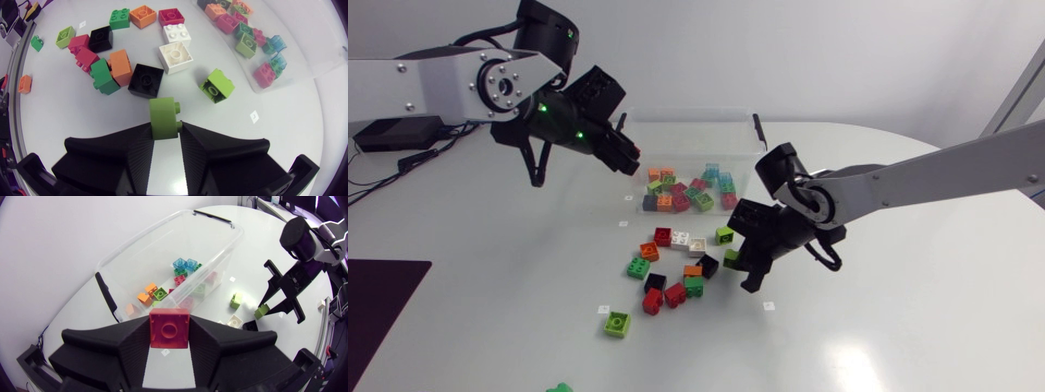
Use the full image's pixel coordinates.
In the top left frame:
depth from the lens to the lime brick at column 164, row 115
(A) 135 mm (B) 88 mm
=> (B)
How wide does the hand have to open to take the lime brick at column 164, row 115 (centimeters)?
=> 1.9 cm
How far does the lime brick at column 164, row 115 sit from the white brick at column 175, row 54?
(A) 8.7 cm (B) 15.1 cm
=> (A)
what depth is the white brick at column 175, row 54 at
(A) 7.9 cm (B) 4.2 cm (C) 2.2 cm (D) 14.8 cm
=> (D)
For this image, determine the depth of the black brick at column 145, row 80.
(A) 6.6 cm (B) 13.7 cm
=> (B)
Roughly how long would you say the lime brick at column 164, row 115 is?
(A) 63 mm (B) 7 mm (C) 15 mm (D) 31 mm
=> (D)
